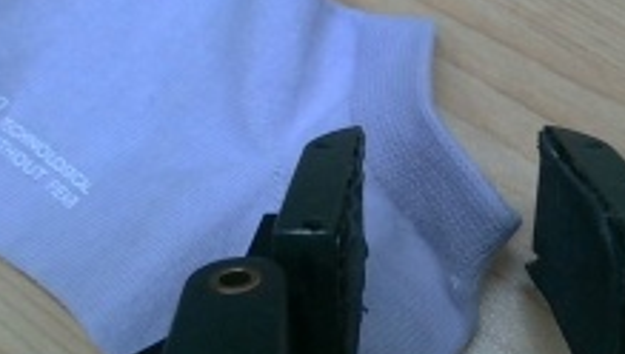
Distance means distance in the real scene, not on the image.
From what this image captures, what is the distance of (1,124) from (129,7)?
3.9 centimetres

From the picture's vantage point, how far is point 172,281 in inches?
3.89

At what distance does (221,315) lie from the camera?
6.5cm

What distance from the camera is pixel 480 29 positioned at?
5.38 inches

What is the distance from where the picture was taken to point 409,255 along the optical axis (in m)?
0.099

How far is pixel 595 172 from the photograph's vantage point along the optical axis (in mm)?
76

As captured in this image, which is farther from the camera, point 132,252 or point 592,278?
point 132,252

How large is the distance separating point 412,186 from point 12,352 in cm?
8.1

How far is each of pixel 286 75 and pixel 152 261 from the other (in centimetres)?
4.5

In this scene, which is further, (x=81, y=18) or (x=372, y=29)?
(x=81, y=18)

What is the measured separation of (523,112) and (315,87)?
0.044m

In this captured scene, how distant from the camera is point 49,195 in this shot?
0.134 m

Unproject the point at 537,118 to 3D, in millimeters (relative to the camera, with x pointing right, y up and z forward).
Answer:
(47, 12, 124)

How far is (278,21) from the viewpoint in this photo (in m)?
0.133

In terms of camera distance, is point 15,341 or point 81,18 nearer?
point 15,341

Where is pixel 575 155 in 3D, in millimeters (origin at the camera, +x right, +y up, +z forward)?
(36, 3, 81)

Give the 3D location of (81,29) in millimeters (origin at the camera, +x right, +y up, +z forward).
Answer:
(-54, 35, 154)

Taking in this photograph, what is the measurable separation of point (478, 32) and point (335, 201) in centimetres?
7.8

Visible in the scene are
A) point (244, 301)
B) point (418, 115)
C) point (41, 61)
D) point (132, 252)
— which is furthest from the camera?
point (41, 61)

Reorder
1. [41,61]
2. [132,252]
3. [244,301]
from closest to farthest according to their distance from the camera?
[244,301]
[132,252]
[41,61]

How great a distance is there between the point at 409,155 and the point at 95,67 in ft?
0.283

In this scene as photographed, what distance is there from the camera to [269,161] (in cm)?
12.2

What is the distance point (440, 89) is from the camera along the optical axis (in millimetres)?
131
